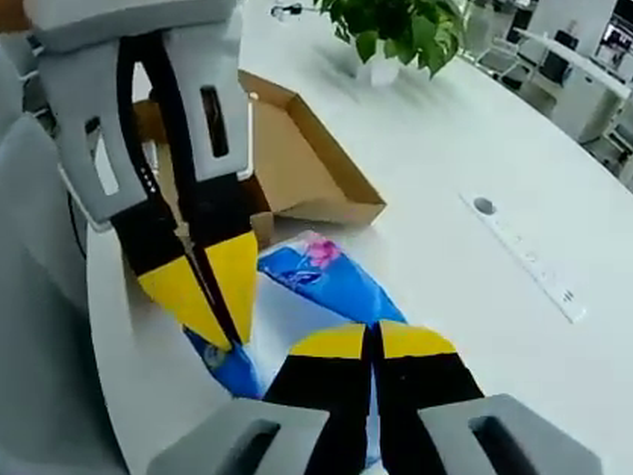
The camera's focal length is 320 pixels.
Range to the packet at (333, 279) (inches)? Approx. 5.9 inches.
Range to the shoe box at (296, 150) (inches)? Approx. 18.2 inches.
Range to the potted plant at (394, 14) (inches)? Approx. 20.9 inches.
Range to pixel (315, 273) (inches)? Approx. 6.1 inches.
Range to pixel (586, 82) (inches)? Approx. 70.7 inches.
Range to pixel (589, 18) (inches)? Approx. 102.8 inches.
